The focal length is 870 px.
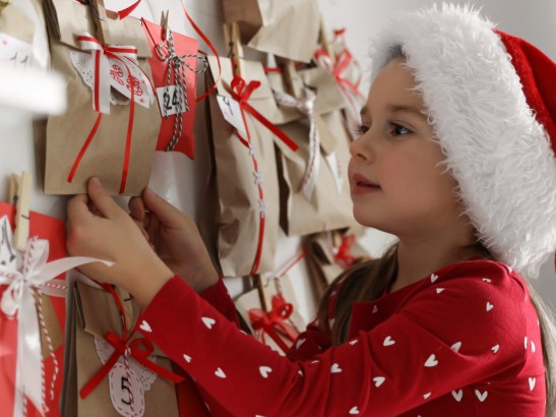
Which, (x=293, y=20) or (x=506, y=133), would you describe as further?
(x=293, y=20)

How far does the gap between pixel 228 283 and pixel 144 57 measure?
0.32 meters

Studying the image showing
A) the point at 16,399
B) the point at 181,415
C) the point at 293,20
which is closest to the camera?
the point at 16,399

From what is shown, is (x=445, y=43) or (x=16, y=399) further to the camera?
(x=445, y=43)

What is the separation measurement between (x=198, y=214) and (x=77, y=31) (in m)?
0.31

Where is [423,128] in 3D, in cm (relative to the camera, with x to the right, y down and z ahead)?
(17, -10, 106)

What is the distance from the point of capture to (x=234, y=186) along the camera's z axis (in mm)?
1079

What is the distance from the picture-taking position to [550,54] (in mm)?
2063

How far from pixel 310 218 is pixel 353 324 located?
8.8 inches

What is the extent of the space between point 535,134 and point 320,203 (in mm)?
323

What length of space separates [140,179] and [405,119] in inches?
13.2

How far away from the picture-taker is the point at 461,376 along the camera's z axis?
3.00 feet

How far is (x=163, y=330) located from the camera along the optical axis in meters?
0.87

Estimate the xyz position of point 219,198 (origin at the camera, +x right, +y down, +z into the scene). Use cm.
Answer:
(-7, -1, 108)

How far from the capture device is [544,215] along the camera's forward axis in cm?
104

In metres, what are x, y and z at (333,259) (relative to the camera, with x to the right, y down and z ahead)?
(0.09, 0.08, 1.35)

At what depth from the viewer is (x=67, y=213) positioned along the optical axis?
88 centimetres

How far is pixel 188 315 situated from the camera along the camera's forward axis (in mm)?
871

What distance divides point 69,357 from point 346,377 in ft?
0.92

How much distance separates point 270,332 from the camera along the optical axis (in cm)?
113

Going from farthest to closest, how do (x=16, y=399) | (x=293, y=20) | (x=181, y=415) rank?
(x=293, y=20)
(x=181, y=415)
(x=16, y=399)

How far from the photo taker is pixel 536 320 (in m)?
1.02

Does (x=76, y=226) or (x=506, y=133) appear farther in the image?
(x=506, y=133)
